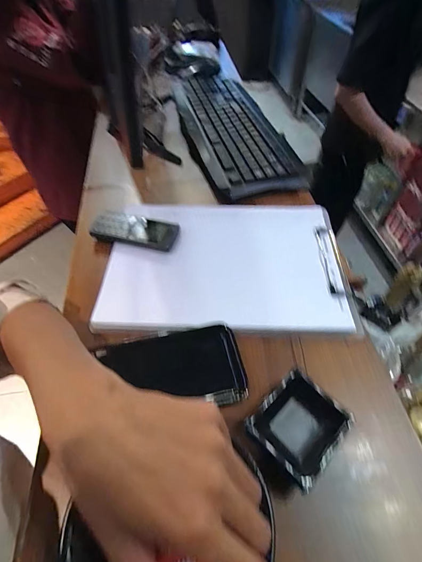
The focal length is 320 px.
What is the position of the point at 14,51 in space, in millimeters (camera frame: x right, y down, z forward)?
(-433, -507, 702)

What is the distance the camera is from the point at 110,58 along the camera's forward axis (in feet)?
2.711

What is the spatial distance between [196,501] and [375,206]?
7.009 feet

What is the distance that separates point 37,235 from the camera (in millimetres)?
2148

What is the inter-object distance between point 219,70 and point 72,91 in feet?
1.204

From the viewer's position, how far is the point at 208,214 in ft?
1.510

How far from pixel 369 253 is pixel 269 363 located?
204.2cm

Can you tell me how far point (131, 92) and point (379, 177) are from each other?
1.517 m

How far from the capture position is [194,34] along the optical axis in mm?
978

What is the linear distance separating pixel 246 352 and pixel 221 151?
14.21 inches

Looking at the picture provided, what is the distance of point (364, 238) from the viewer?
6.860 feet

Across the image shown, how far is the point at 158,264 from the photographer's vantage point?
43.1 centimetres

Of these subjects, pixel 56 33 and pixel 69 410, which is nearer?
pixel 69 410

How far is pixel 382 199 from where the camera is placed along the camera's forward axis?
6.225 ft

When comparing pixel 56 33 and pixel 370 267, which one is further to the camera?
pixel 370 267

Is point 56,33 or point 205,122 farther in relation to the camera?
point 56,33

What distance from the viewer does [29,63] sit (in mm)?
726

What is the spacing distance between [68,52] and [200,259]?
25.00 inches

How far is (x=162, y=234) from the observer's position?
440 millimetres

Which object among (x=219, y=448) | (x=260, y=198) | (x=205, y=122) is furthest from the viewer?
(x=205, y=122)

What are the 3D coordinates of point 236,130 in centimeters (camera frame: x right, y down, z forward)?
(4.9, -28.4, 59.9)

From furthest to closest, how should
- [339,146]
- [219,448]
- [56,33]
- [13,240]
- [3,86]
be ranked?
[13,240] > [339,146] > [3,86] > [56,33] > [219,448]

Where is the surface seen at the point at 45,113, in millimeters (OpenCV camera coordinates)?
(-431, -437, 831)
